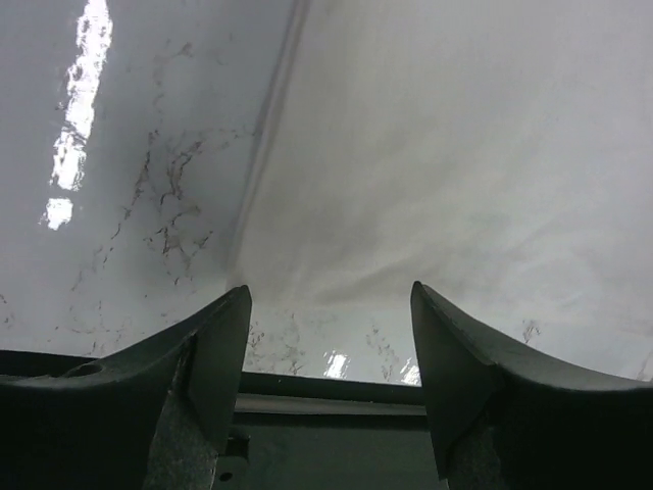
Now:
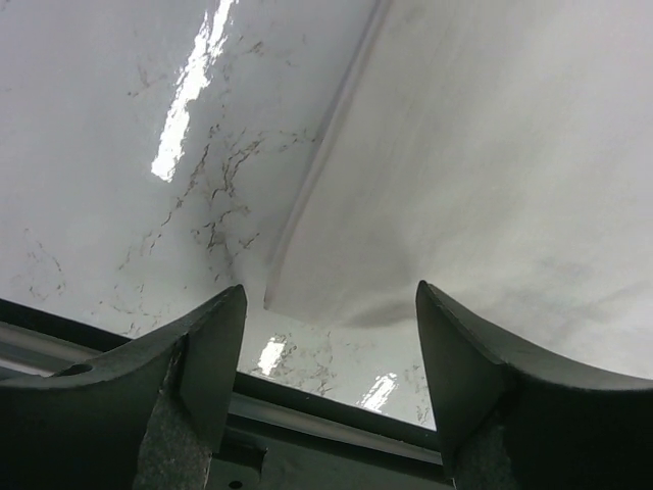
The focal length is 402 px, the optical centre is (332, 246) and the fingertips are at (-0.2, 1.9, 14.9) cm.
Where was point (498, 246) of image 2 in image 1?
[433, 210]
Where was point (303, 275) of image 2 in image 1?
[261, 264]
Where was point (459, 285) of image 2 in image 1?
[406, 252]
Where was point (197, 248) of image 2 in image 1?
[152, 255]
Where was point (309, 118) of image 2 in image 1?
[247, 114]
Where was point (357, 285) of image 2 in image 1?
[313, 265]
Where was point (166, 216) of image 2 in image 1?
[116, 229]
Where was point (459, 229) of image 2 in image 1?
[397, 200]
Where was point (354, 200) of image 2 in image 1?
[299, 186]
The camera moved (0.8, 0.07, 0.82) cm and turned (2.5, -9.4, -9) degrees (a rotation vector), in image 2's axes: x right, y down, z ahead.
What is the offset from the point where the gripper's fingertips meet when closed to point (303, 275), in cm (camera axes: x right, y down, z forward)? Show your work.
Match in image 1: (261, 264)
Lens distortion: small
With the camera's turn undone = (261, 264) rotated by (-2.5, 9.4, 9) degrees = (324, 275)
Disparity in x = 324 - 303 = 21 px
Pixels from centre = 324 - 332 = -8 px
Depth = (focal length * move right - pixels from centre * move ahead) / disparity = (402 * 0.8 - (-8) * 0.82) / 21 = (321.6 - (-6.56)) / 21 = 328.16 / 21 = 15.6 cm
Right of the camera = (x - centre x) * depth / focal length = (303 - 332) * 15.6 / 402 = -1.1 cm
Down from the camera = (y - centre y) * depth / focal length = (275 - 246) * 15.6 / 402 = 1.1 cm
Offset = (right, down, depth) - fingertips = (-1.1, 1.1, 15.6) - (-0.2, 1.9, 14.9) = (-0.9, -0.8, 0.7) cm
Is that point where the fingertips would close? maybe
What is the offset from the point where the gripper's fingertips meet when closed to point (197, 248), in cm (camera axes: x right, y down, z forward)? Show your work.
Match in image 1: (152, 255)
Lens distortion: small
With the camera's turn undone = (152, 255) rotated by (-2.5, 9.4, 9) degrees = (226, 250)
Disparity in x = 226 - 197 = 29 px
Pixels from centre = 226 - 332 = -106 px
Depth = (focal length * move right - pixels from centre * move ahead) / disparity = (402 * 0.8 - (-106) * 0.82) / 29 = (321.6 - (-86.92)) / 29 = 408.52 / 29 = 14.1 cm
Right of the camera = (x - centre x) * depth / focal length = (197 - 332) * 14.1 / 402 = -4.7 cm
Down from the camera = (y - centre y) * depth / focal length = (248 - 246) * 14.1 / 402 = 0.1 cm
Offset = (right, down, depth) - fingertips = (-4.7, 0.1, 14.1) - (-0.2, 1.9, 14.9) = (-4.5, -1.8, -0.8) cm
Is that point where the fingertips would close? no
